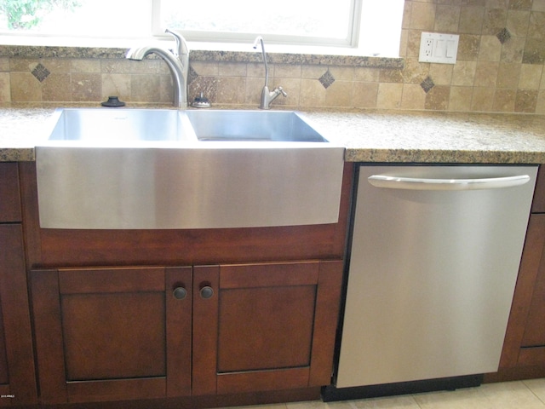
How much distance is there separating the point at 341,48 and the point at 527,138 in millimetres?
851

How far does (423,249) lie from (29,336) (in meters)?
1.11

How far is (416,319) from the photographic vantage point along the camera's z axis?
1.75 m

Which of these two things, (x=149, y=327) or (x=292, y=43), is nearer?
(x=149, y=327)

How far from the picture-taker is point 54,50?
191 centimetres

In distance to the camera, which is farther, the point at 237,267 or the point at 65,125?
the point at 65,125

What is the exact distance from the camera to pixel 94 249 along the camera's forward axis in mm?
1487

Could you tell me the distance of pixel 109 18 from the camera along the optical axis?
2.15 meters

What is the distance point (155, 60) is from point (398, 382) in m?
1.36

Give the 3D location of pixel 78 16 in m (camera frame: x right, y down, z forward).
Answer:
(-0.71, -0.69, 2.12)

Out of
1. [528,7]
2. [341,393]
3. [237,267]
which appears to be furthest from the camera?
[528,7]

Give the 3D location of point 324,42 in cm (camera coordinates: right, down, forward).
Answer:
(21, -65, 233)

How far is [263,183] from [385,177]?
0.34 metres

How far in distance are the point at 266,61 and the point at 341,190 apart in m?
0.70

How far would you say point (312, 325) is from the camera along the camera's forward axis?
1.69m

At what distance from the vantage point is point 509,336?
1.87 metres

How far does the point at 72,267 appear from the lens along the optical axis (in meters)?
1.49

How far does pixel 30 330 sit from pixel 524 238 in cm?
144

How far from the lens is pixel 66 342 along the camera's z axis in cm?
156

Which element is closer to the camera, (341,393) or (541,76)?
(341,393)

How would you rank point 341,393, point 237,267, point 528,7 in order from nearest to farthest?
point 237,267, point 341,393, point 528,7

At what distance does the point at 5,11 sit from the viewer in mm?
2053

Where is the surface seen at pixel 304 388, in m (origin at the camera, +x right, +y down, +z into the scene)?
(0.10, 0.59, 1.84)
